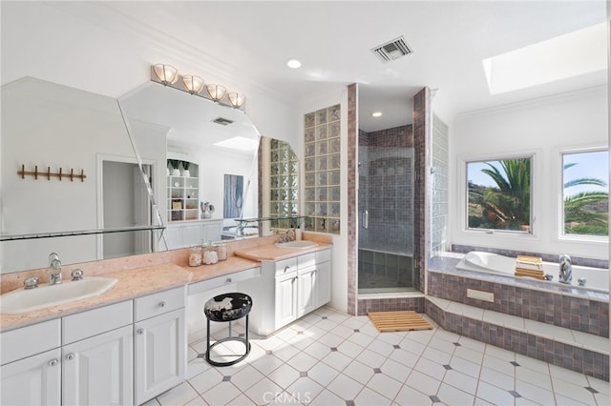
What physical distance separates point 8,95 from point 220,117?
137 centimetres

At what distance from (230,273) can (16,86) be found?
1.82 metres

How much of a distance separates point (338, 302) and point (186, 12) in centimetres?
317

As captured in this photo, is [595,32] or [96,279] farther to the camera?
[595,32]

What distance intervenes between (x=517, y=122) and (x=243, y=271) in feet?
13.8

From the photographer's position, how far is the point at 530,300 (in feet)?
7.53

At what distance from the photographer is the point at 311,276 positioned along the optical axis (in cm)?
272

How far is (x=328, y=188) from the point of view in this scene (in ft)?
10.1

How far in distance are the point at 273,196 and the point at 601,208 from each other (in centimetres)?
407

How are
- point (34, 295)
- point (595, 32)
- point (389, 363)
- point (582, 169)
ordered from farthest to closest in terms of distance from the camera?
point (582, 169) > point (595, 32) > point (389, 363) > point (34, 295)

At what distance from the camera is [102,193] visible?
1714 mm

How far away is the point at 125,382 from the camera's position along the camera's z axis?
1.40m

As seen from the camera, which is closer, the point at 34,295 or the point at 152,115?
the point at 34,295

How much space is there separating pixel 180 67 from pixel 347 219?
2.29 meters

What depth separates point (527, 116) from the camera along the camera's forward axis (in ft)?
10.8

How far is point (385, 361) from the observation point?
2.03 meters

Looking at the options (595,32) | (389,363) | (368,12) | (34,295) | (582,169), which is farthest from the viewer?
(582,169)

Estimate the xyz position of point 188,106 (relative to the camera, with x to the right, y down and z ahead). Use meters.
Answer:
(-1.08, -0.89, 2.18)

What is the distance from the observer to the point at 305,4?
1.61 meters

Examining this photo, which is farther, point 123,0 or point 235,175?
point 235,175

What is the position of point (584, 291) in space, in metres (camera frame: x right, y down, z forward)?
(2.56, 0.81, 2.16)

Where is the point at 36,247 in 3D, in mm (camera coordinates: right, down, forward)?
(-1677, 277, 1475)

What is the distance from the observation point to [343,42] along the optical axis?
2.00 m
